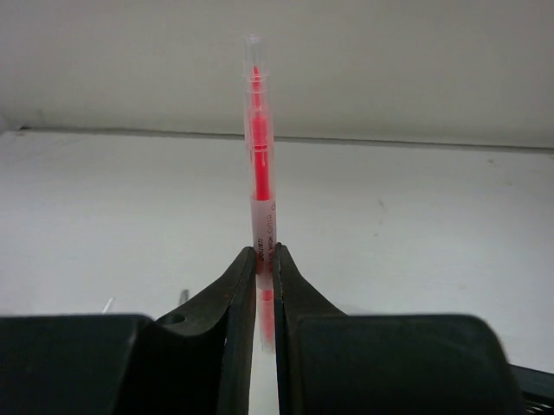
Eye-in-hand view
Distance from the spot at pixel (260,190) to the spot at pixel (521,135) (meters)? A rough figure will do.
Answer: Around 0.53 meters.
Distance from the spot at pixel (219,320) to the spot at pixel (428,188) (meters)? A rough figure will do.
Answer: Around 0.47 meters.
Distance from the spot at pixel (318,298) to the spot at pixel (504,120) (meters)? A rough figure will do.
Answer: Around 0.53 meters.
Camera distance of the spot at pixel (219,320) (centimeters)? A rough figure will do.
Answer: Somewhere near 7 centimeters.
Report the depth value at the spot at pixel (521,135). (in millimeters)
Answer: It's roughly 496 millimeters from the lens.
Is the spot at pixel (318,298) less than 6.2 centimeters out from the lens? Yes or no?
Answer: no
